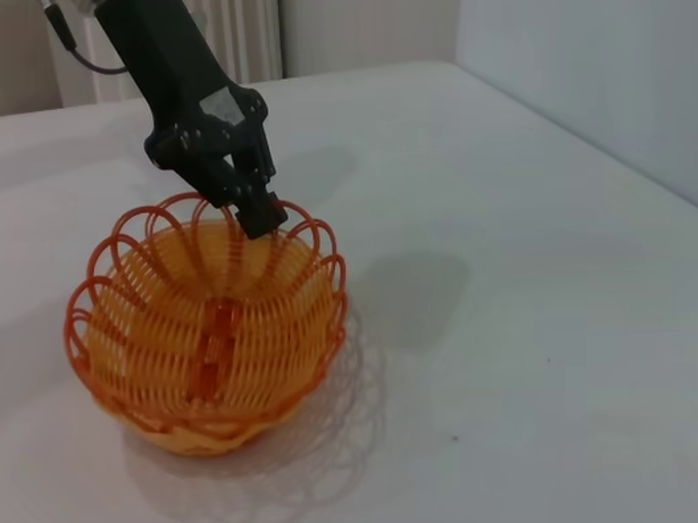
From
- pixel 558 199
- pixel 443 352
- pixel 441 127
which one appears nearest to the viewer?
pixel 443 352

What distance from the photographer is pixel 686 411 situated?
1.193 feet

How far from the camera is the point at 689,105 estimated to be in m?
0.541

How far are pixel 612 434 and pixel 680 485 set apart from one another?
3.4 cm

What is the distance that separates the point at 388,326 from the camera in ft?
1.375

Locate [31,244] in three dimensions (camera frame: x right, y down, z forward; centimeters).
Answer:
(-19.6, -1.1, 49.7)

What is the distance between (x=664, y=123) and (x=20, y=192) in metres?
0.449

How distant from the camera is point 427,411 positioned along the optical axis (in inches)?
14.28

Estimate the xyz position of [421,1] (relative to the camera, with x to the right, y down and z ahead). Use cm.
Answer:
(10.6, -37.9, 118.9)

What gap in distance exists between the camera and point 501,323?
42.1cm

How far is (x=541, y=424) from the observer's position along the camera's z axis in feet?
1.168

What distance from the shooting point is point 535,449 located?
0.342 metres

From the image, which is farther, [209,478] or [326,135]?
[326,135]

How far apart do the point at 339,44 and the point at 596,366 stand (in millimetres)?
1241

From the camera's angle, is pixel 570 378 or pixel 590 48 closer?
pixel 570 378

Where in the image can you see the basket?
[207, 330]

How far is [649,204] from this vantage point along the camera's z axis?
0.540m

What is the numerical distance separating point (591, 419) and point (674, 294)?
0.123 m
